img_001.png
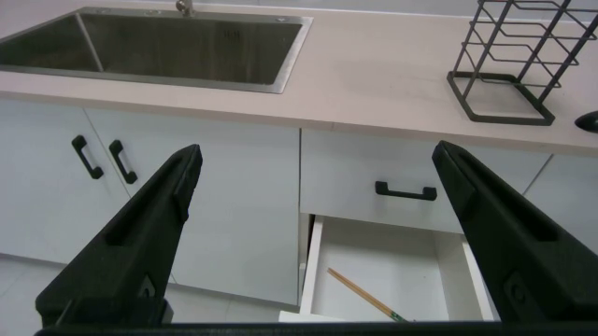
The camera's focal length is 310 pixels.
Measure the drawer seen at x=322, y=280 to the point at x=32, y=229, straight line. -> 82.9 cm
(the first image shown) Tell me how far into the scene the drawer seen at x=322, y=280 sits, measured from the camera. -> 69.2 cm
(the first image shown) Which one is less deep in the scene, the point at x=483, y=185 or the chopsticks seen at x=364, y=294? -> the point at x=483, y=185
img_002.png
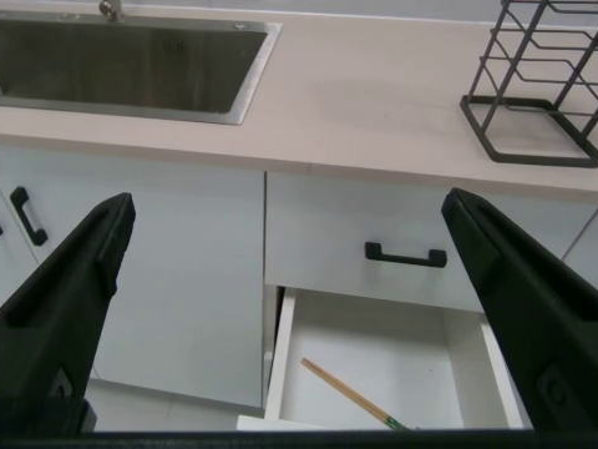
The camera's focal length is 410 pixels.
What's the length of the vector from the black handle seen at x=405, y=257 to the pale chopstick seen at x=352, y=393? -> 29.3 cm
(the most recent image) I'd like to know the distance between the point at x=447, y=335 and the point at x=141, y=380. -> 63.8 cm
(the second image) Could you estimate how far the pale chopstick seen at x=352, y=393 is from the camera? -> 68.0 cm
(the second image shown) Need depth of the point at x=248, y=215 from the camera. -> 51.7 cm
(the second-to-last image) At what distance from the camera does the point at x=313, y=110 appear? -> 46.1 cm
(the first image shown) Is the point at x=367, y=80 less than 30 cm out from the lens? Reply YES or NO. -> NO
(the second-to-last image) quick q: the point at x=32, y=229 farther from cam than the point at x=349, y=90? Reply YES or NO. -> YES
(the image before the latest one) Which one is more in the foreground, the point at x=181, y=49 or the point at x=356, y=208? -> the point at x=356, y=208
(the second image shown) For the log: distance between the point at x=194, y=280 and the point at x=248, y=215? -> 16.7 cm
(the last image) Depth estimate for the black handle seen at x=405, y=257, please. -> 52.1 cm
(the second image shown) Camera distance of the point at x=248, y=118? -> 51.1 cm
